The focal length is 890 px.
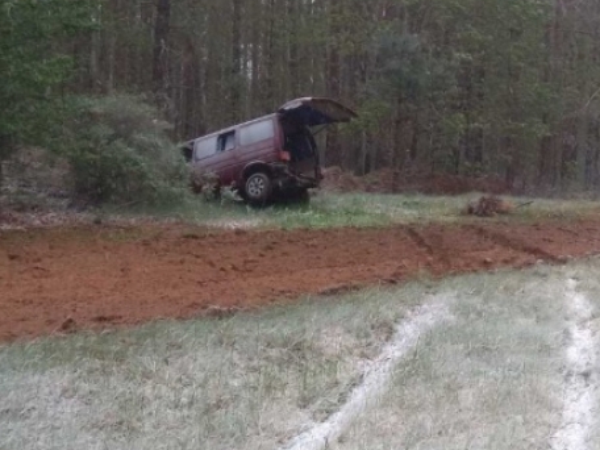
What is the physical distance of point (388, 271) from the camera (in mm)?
9583

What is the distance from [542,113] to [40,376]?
864 inches

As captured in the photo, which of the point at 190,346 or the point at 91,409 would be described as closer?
the point at 91,409

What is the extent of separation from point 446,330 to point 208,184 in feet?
30.7

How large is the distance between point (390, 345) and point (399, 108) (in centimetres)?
1682

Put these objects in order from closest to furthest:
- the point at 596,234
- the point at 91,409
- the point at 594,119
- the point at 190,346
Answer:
the point at 91,409
the point at 190,346
the point at 596,234
the point at 594,119

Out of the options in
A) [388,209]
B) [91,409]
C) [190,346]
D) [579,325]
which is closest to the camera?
[91,409]

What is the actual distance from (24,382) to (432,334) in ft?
9.83

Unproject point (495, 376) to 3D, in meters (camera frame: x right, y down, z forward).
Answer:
(1.22, 0.95, 5.49)

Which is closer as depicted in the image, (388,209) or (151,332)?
(151,332)

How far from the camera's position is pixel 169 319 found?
702 cm

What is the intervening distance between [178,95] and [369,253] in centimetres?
1662

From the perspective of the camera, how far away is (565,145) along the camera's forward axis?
28733mm

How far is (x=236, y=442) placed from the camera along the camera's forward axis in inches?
170

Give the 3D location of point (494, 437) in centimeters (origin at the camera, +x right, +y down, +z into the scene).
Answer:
(97, 106, 440)

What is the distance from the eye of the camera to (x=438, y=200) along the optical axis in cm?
1873

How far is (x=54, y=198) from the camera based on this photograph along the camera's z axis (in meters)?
14.3

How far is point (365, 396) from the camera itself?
515cm

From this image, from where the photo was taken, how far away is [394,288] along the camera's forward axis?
858cm

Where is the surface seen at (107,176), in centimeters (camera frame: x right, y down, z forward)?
(-304, -75, 1403)

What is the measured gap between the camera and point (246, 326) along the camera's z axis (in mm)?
6666

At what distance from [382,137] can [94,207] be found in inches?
496

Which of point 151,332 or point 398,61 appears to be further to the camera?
point 398,61
